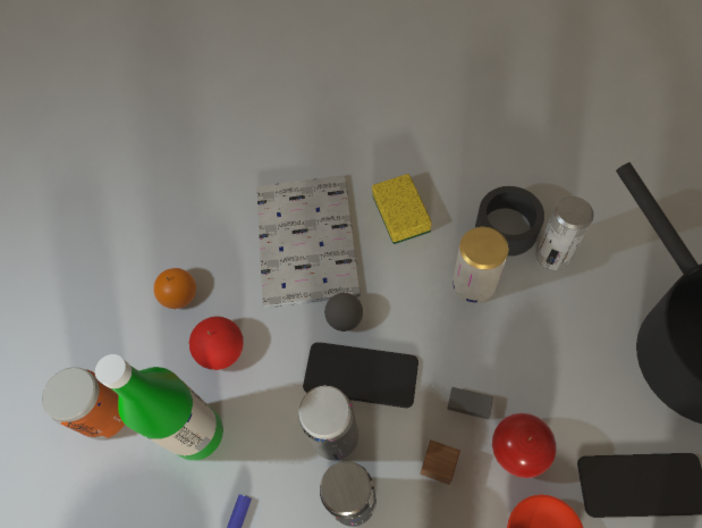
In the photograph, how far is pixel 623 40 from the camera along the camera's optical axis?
3.813 feet

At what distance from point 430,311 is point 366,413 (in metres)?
0.181

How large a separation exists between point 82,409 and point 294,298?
0.328 metres

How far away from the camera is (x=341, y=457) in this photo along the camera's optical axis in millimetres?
837

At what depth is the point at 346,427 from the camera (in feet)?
2.435

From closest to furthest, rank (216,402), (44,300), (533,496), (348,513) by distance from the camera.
(348,513)
(533,496)
(216,402)
(44,300)

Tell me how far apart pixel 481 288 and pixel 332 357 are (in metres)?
0.236

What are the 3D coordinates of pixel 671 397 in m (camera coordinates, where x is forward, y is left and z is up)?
(0.836, -0.430, -0.179)

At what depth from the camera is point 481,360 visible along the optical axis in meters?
0.905

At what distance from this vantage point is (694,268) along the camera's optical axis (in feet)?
2.707

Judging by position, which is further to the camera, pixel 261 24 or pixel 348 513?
pixel 261 24

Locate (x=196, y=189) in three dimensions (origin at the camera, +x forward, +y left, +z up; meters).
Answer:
(1.071, 0.263, 0.128)

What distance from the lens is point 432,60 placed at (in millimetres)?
1168

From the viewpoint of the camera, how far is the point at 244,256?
1.007 metres

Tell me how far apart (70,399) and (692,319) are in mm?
864

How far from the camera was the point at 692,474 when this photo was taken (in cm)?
81.2

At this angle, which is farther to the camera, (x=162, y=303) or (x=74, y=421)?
(x=162, y=303)
